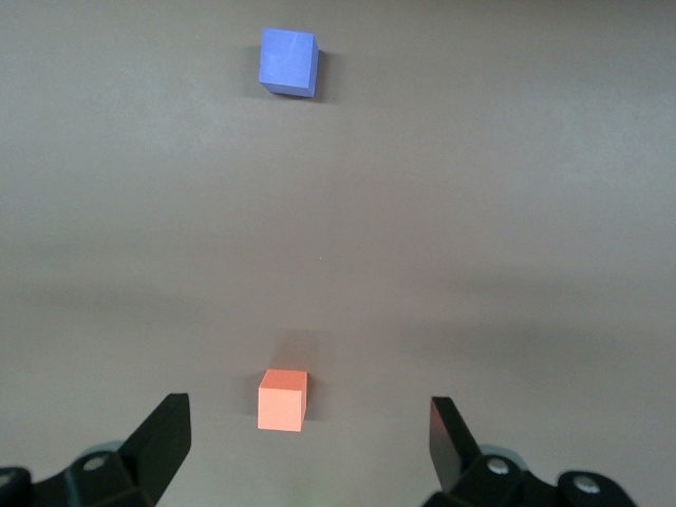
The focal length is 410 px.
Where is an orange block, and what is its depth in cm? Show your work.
Pixel: (282, 390)
Endpoints: (280, 430), (284, 370)
Apparent size = sqrt((284 - 280)^2 + (430 - 370)^2) = 60 px
Real size ≈ 8.3 cm
Distance from the camera = focal length * real size / apparent size = 410 * 8.3 / 60 = 56.7 cm
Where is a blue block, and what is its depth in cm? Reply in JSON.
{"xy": [289, 53], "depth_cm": 47.3}
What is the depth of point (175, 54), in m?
0.534
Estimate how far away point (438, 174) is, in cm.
55.1
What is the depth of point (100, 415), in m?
0.644
